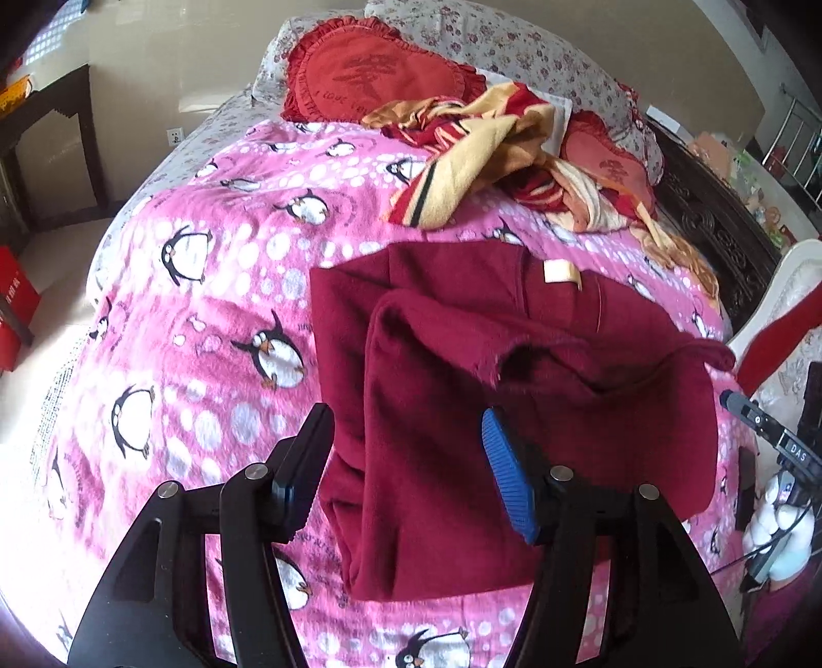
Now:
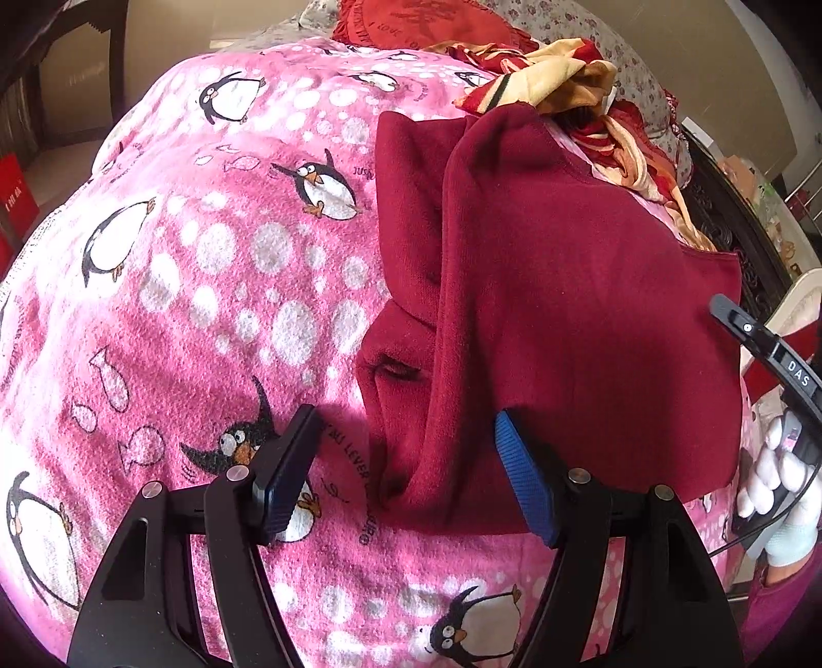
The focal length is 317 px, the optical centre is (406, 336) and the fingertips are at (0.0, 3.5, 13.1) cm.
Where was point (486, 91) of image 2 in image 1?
[411, 194]
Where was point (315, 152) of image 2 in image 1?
[264, 313]
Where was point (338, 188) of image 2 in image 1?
[286, 351]
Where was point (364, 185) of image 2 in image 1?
[308, 340]
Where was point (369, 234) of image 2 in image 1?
[314, 394]
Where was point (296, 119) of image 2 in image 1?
[243, 282]
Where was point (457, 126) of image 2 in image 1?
[381, 259]
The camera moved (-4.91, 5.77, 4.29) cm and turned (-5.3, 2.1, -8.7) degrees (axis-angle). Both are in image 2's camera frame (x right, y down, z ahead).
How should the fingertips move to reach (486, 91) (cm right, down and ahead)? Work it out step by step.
Match in image 1: (411, 194)
Lens distortion: too large to triangulate
Estimated depth: about 19.3 cm
Right of the camera: about 6.4 cm
Down from the camera: about -19.7 cm
Offset = (right, down, depth) - fingertips = (6.4, -19.7, 19.3) - (0.0, 3.5, 13.1) = (6.4, -23.2, 6.2) cm
Between the fingers? no
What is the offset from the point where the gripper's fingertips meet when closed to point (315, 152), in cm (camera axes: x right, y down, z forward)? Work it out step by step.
Match in image 1: (264, 313)
Lens distortion: too large to triangulate
Estimated depth: about 15.7 cm
Right of the camera: about -5.3 cm
Down from the camera: about -10.8 cm
Offset = (right, down, depth) - fingertips = (-5.3, -10.8, 15.7) - (0.0, 3.5, 13.1) = (-5.3, -14.3, 2.6) cm
Between the fingers? no
